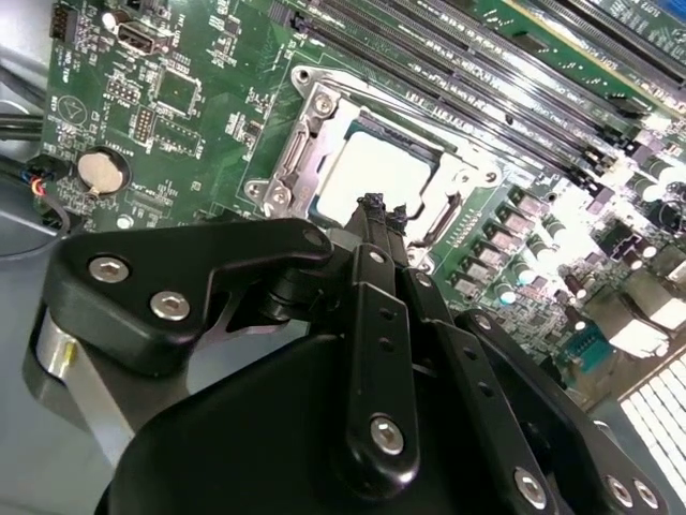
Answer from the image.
<question>i need the depth for the point at [189, 334]
In centimetres, please.</question>
<answer>Approx. 6.8 cm</answer>
<question>Of the point at [657, 153] and the point at [479, 418], which sits deeper in the scene?</question>
<answer>The point at [657, 153]</answer>
<question>quick check: the point at [513, 197] or the point at [217, 394] closer to cam?</question>
<answer>The point at [217, 394]</answer>
<question>Which is farther away in this picture, the point at [615, 458] or the point at [533, 248]?</question>
<answer>The point at [533, 248]</answer>
<question>Can you estimate how far the point at [189, 334] is from the point at [657, 153] in centimetres?</question>
<answer>Approx. 21.0 cm</answer>
<question>how far apart the point at [533, 248] and the point at [479, 418]
In centimetres, please.</question>
<answer>Approx. 15.6 cm</answer>
